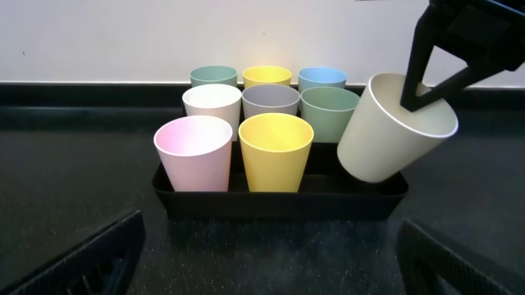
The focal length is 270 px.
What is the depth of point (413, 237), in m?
0.080
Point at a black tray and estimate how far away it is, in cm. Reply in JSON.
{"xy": [334, 197], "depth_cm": 26.1}
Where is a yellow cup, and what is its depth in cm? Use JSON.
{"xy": [276, 134], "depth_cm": 30.3}
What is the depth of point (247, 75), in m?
0.429
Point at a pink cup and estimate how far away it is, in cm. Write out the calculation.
Pixel: (192, 140)
Endpoints: (193, 115), (193, 190)
Span in pixels = 190 - 115 = 75 px
Actual span ≈ 7.9 cm
Depth = focal length * actual span / span in pixels = 270 * 7.9 / 75 = 28.4 cm
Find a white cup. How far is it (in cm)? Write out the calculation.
Pixel: (390, 135)
Endpoints: (354, 111), (424, 153)
Span in pixels = sqrt((424 - 354)^2 + (153 - 111)^2) = 82 px
Actual span ≈ 6.6 cm
Depth = focal length * actual span / span in pixels = 270 * 6.6 / 82 = 21.7 cm
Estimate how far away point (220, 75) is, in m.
0.440
